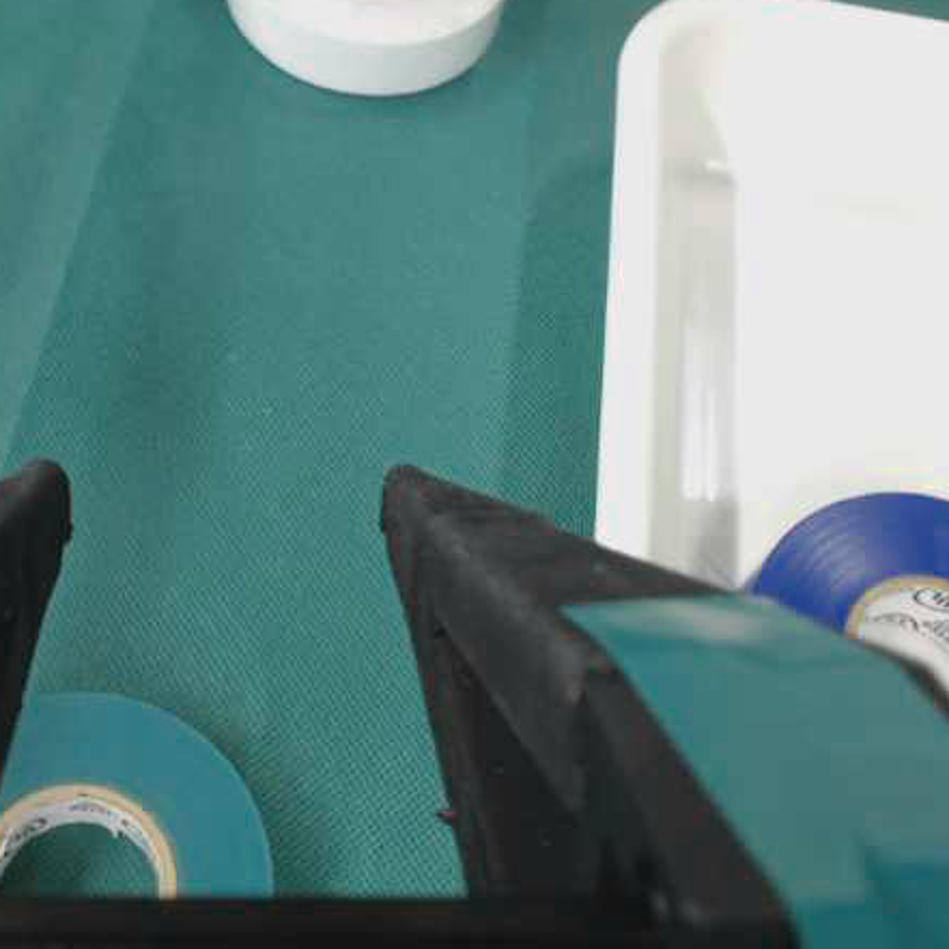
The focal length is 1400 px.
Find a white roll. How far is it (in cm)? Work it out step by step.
Location: (358, 35)
Opposite edges: (229, 5), (502, 5)
Apparent size = 502 − 229 = 273 px
Physical size ≈ 7.0 cm
Distance from the camera = focal length × physical size / apparent size = 1400 × 7.0 / 273 = 35.9 cm
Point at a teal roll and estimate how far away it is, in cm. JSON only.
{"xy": [104, 760], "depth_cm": 25.9}
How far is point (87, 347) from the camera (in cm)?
32.2
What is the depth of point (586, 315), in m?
0.333
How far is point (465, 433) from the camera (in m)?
0.316
